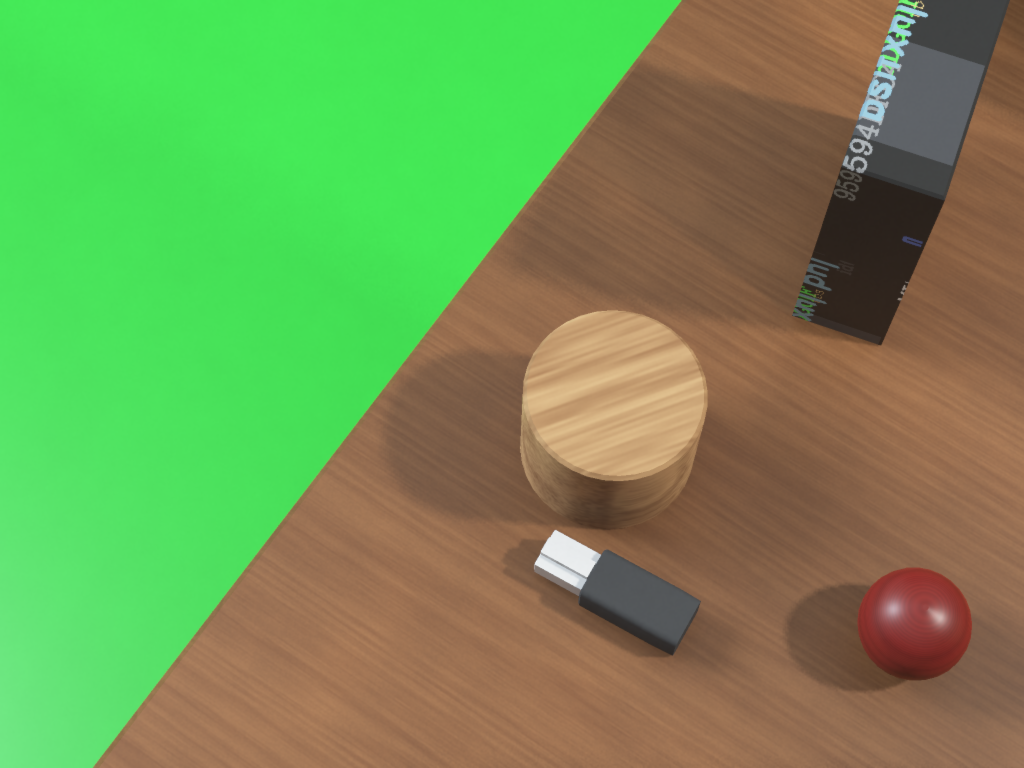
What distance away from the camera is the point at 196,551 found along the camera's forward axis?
154.3cm

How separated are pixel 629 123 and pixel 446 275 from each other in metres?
1.012

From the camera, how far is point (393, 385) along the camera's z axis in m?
0.594

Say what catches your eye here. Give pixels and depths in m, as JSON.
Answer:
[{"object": "box", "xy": [899, 163], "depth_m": 0.521}, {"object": "plug", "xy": [619, 591], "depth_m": 0.557}]

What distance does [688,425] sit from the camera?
1.791 ft

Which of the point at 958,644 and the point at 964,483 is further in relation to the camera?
the point at 964,483

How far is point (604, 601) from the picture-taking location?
55.6cm

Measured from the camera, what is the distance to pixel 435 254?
1.645m

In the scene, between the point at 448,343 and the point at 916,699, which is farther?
the point at 448,343

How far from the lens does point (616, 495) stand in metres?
0.551

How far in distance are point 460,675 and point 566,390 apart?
8.4 cm

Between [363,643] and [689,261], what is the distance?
15.2cm

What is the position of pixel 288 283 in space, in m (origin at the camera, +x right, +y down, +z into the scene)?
(-0.179, -0.081, 1.633)

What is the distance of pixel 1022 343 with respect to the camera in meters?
0.602

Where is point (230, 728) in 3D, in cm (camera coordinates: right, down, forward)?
(-7.7, 9.4, 55.3)

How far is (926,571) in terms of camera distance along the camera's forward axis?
548 mm

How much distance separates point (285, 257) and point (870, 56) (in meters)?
1.044
